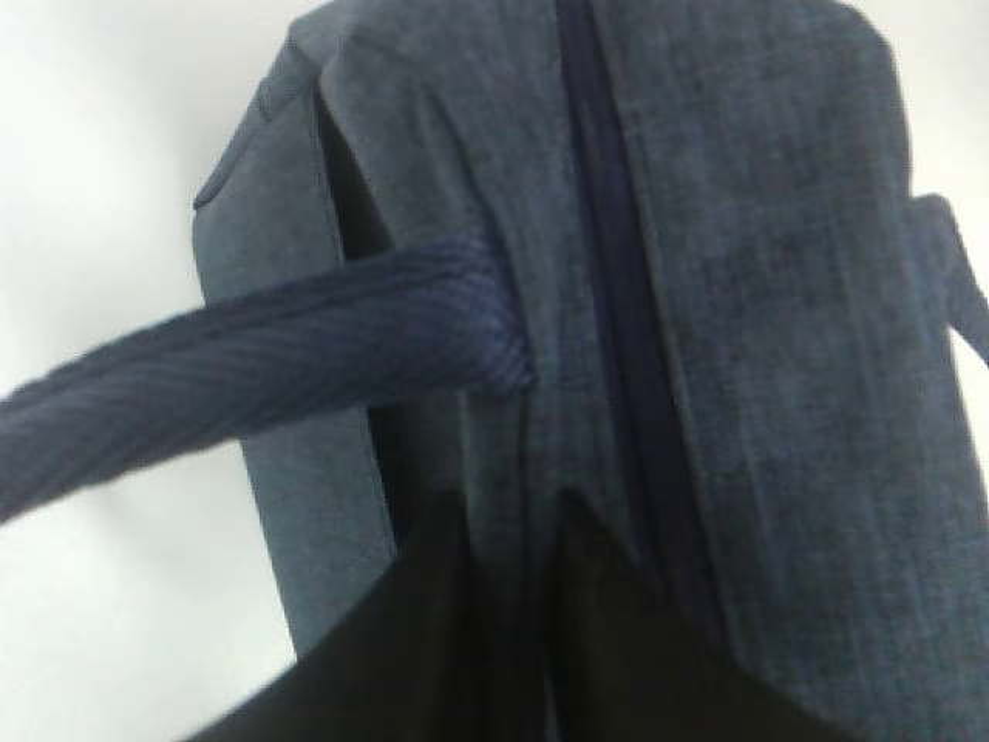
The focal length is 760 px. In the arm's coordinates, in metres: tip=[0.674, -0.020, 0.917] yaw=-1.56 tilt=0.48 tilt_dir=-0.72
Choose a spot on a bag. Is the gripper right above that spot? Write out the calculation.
Bag: at (757, 447)
Where the gripper would land: (365, 429)
Gap right in the picture ≈ 0.032 m
Gap up in the picture ≈ 0.018 m, after correcting for the viewing angle (in raw pixels, the point is below the landing spot)
Picture right, in the arm's axes = (cos(yaw), sin(yaw)) = (cos(-1.56), sin(-1.56)) = (0.011, -1.000)
Picture up, in the arm's axes = (-sin(yaw), cos(yaw)) = (1.000, 0.011)
Move = gap right · picture right + gap up · picture up = 0.032 · (0.011, -1.000) + 0.018 · (1.000, 0.011) = (0.018, -0.032) m
Goal = tip + move = (0.674, -0.020) + (0.018, -0.032) = (0.692, -0.052) m
Length of the move = √(0.018² + (-0.032)²) = 0.037 m
Lined up (within 0.02 m)? 0.037 ≥ 0.02, so no
